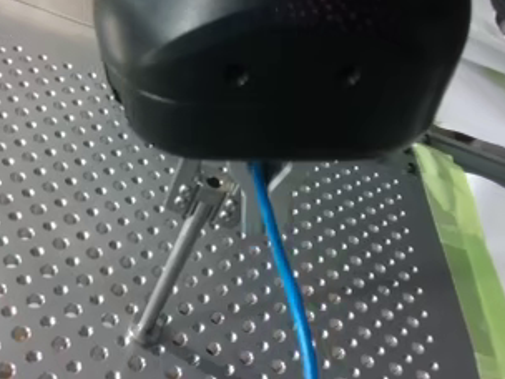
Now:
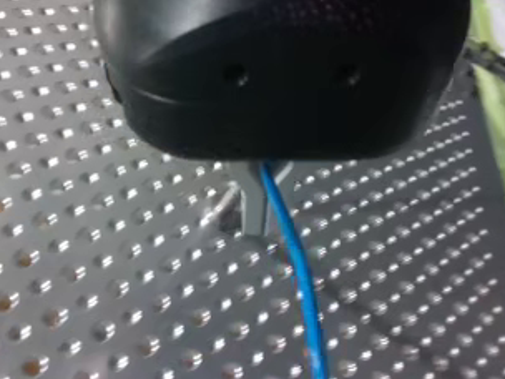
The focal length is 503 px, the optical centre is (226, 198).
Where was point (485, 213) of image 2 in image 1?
[425, 293]
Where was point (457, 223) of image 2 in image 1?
[395, 308]
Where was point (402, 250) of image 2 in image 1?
[335, 344]
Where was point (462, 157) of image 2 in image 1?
[400, 237]
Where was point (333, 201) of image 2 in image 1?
[261, 302]
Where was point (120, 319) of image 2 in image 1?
out of view
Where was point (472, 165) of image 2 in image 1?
[411, 244]
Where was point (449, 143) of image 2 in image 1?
[385, 225]
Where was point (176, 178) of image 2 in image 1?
[98, 299]
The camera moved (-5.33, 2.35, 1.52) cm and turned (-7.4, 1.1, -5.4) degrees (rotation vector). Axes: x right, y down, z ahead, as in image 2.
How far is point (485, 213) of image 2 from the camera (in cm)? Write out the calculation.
Match in image 1: (425, 293)
Lens distortion: small
With the camera's turn undone = (425, 293) rotated by (7.4, -1.1, 5.4) degrees = (404, 244)
Shift in x = 404 − 485 = -81 px
Pixels from centre = 404 − 226 = 178 px
Depth = (focal length × move right − pixels from centre × move ahead) ÷ shift = (503 × (-5.33) − 178 × 1.52) ÷ (-81) = (-2680.99 − 270.56) ÷ (-81) = -2951.55 ÷ (-81) = 36.4 cm
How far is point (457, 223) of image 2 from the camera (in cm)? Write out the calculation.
Match in image 1: (395, 308)
Lens distortion: small
With the camera's turn undone = (395, 308) rotated by (7.4, -1.1, 5.4) degrees = (373, 256)
Shift in x = 373 − 457 = -84 px
Pixels from centre = 373 − 226 = 147 px
Depth = (focal length × move right − pixels from centre × move ahead) ÷ shift = (503 × (-5.33) − 147 × 1.52) ÷ (-84) = (-2680.99 − 223.44) ÷ (-84) = -2904.43 ÷ (-84) = 34.6 cm
